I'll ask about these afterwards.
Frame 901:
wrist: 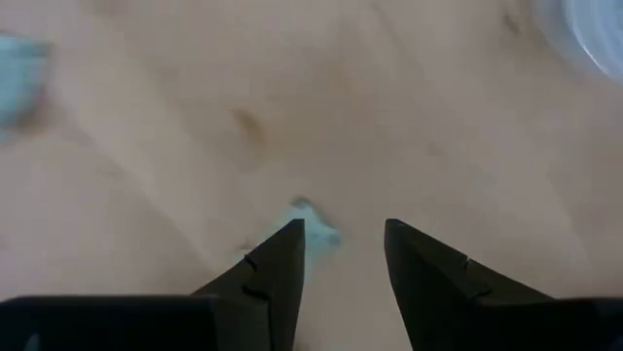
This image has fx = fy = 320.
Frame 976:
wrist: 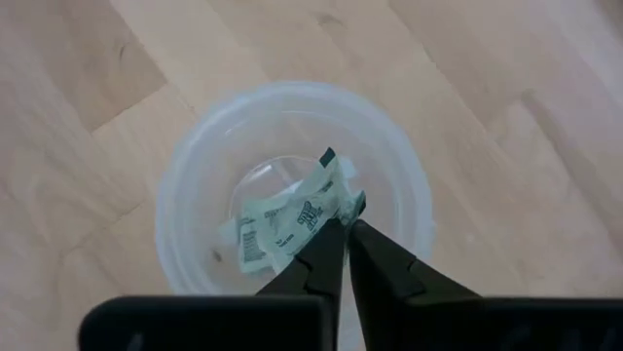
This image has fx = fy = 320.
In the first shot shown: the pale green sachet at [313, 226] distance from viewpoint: 174 mm
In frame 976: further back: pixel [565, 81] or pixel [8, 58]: Pixel [565, 81]
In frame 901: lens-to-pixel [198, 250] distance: 181 mm
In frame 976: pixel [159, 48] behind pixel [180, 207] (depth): 55 mm
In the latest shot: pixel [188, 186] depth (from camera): 121 mm
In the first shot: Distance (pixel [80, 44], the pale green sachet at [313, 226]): 146 mm
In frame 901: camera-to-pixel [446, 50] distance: 146 mm
